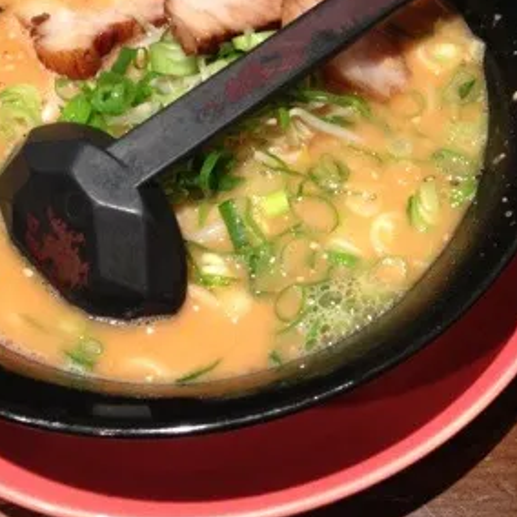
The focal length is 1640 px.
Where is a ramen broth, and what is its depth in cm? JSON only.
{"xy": [243, 210], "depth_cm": 46.1}
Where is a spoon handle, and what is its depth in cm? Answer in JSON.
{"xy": [352, 11], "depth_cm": 45.4}
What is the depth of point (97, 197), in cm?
42.8
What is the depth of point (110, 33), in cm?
48.8
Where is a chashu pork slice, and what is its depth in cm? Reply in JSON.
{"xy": [86, 31], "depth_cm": 48.5}
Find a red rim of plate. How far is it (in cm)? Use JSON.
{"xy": [268, 503], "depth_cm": 42.3}
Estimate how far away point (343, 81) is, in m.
0.48
